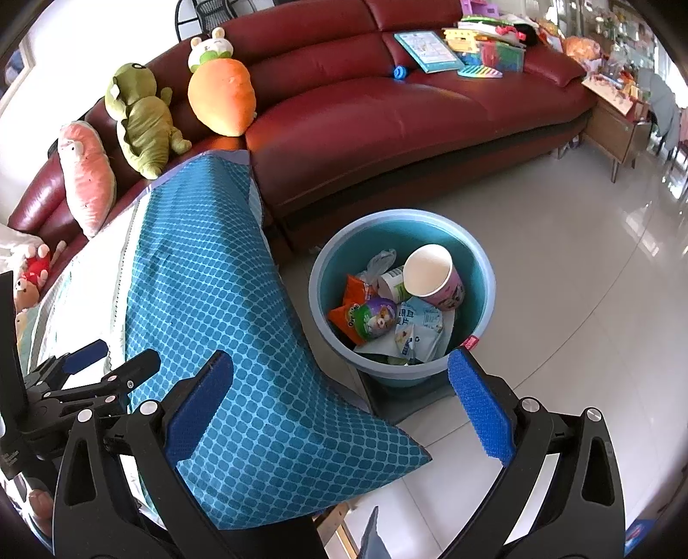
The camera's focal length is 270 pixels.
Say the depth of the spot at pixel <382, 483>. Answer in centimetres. I'd estimate 19.0 centimetres.
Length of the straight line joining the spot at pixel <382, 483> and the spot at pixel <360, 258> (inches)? Around 12.3 inches.
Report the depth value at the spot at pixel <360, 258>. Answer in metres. Approximately 0.411 metres.
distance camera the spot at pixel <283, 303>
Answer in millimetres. 329 millimetres.
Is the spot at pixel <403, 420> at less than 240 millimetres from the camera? no
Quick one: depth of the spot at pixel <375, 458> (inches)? 7.7 inches or so.
